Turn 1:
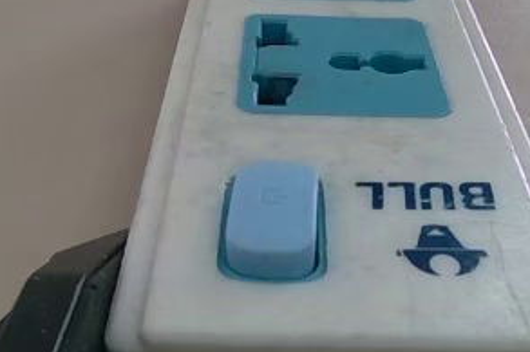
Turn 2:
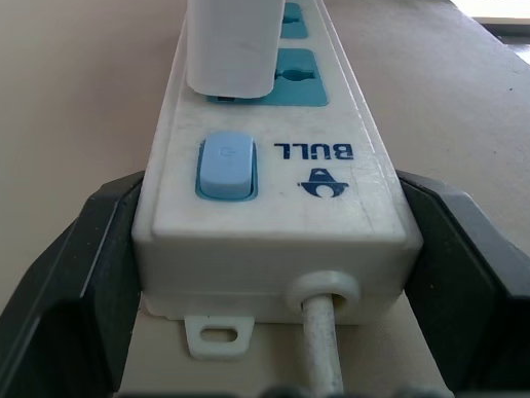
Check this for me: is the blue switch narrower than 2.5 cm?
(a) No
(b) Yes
b
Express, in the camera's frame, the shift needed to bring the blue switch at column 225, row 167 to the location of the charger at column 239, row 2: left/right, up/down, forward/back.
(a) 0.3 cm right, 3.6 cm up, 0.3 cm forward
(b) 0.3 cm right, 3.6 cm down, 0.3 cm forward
a
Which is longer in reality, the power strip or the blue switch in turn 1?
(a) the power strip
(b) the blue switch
a
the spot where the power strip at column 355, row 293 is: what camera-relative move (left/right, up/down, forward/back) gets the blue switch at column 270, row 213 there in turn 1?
1.0 cm right, 0.9 cm down, 0.5 cm back
